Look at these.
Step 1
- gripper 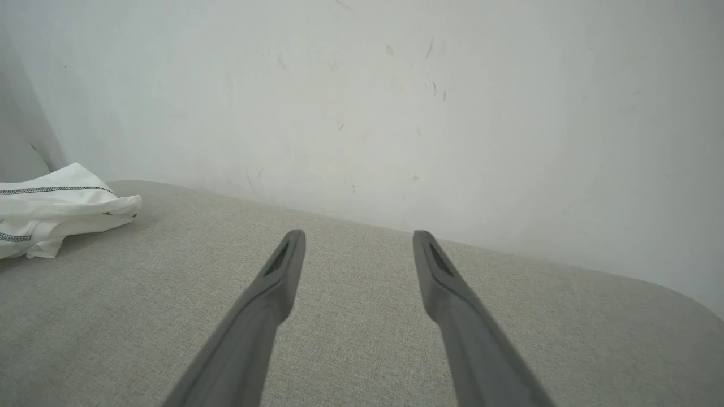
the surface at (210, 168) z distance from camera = 692 millimeters.
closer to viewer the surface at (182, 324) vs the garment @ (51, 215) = The surface at (182, 324).
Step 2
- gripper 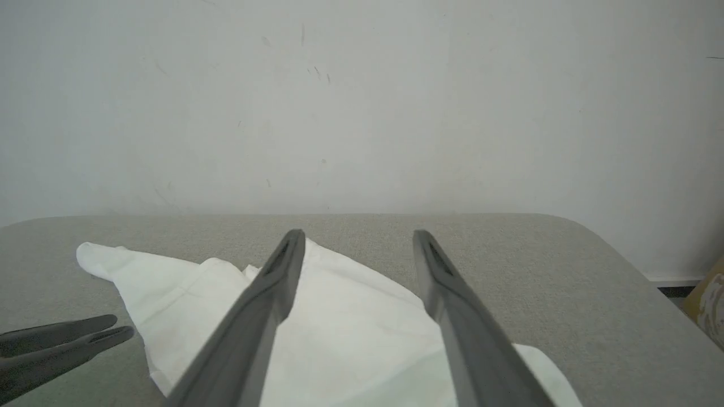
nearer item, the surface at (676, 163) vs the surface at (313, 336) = The surface at (313, 336).
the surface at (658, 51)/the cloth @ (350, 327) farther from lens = The surface at (658, 51).
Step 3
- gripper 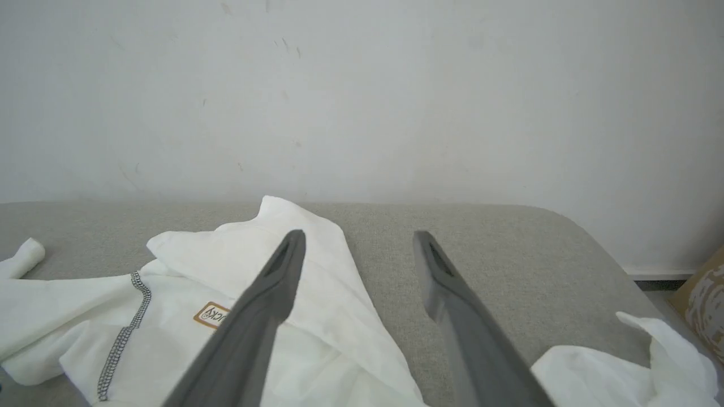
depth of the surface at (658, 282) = 646 millimeters.
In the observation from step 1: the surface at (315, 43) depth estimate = 480 millimeters.
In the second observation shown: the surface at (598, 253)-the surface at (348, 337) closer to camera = The surface at (348, 337).
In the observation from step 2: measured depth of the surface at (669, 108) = 459 millimeters.
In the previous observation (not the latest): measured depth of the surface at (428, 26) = 428 millimeters.
